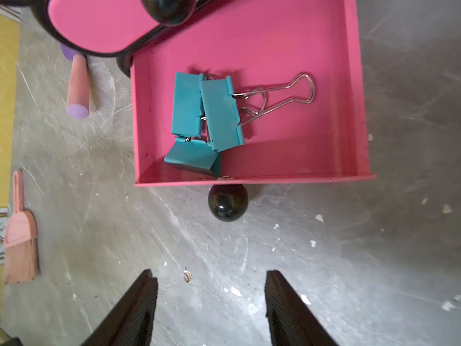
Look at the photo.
Operator: In the gripper's own frame, where vertically is the blue clip near (220, 106) compared with the gripper's line of pointing? Answer in a sentence.
Robot: In the gripper frame, the blue clip near (220, 106)'s up/down displacement from the approach line is 0.053 meters up.
Operator: How far away along the pointing direction is the blue clip near (220, 106) from the gripper fingertips? Answer in a sentence.
Robot: Measured along the approach axis, the fingertips are short of the blue clip near (220, 106) by 0.098 meters.
